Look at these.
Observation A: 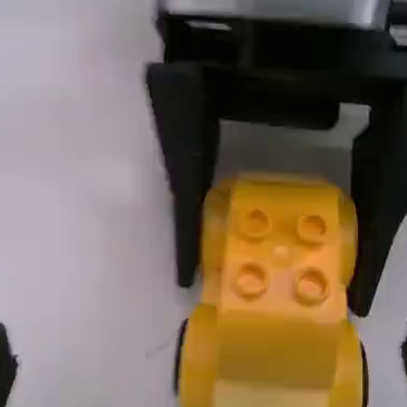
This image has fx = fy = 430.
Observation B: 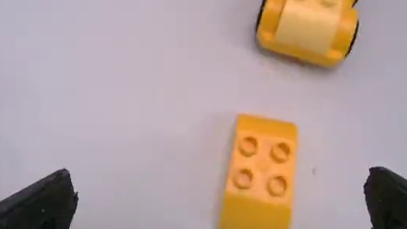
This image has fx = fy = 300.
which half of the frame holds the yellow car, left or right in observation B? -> right
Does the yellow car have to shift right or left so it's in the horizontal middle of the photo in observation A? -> left
